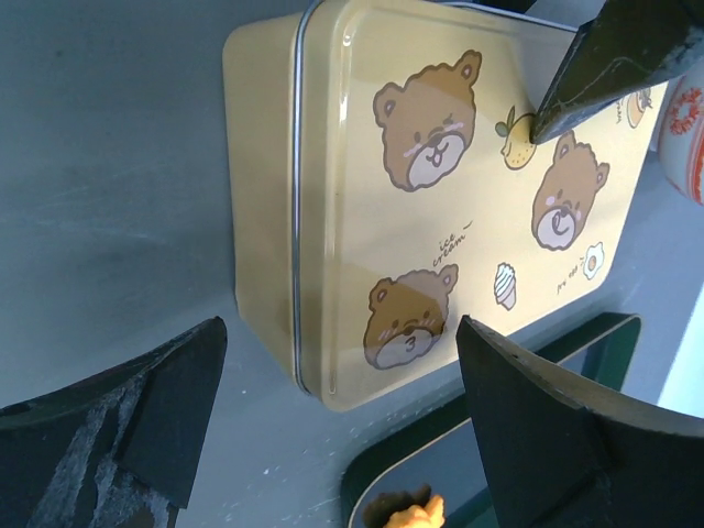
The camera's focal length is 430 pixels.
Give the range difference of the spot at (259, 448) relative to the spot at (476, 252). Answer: 5.9 cm
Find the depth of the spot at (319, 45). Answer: 9.6 cm
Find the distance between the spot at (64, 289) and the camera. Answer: 13.6 cm
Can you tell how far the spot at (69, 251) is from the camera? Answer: 13.3 cm
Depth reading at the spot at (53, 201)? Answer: 12.6 cm
